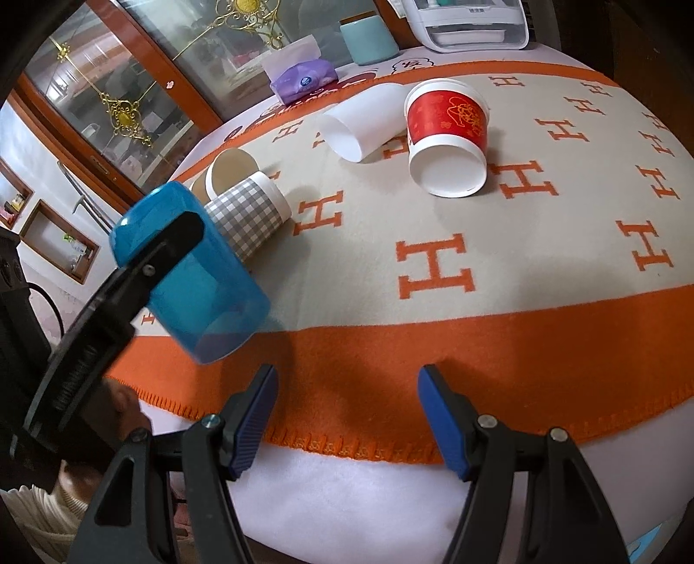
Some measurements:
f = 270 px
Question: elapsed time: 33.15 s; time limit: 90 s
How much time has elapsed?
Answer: 33.15 s

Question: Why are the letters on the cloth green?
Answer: The letters on the cloth are orange, not green.

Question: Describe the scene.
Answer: Several cups lie or stand on a cloth spread over a table, with a black gripper's jaws in the foreground. Another black gripper on the left holds a translucent blue cup. Behind the table are glass panels in brown frames with gold decorations.

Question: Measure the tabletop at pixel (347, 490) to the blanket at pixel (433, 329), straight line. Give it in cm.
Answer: 10.2 cm.

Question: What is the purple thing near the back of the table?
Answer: A pack of tissues

